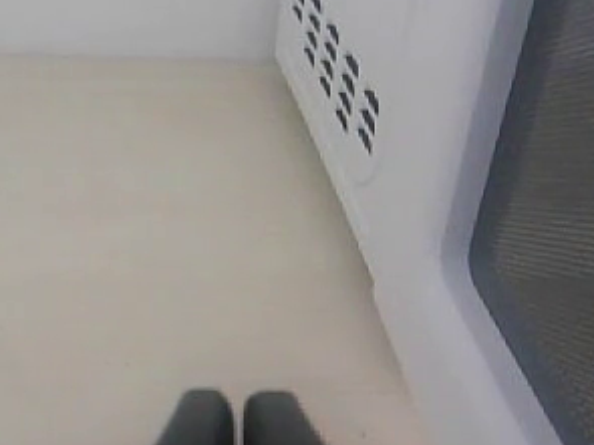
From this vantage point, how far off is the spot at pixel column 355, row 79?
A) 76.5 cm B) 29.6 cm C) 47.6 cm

C)

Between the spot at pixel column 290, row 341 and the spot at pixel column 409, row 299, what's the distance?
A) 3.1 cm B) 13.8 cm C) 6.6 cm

C)

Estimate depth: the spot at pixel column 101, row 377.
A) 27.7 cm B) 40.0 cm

B)

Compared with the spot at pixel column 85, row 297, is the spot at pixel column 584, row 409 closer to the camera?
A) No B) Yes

B)

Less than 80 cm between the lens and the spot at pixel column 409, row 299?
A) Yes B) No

A)

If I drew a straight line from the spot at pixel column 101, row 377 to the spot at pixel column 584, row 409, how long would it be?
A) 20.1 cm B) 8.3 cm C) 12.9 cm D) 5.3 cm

A)

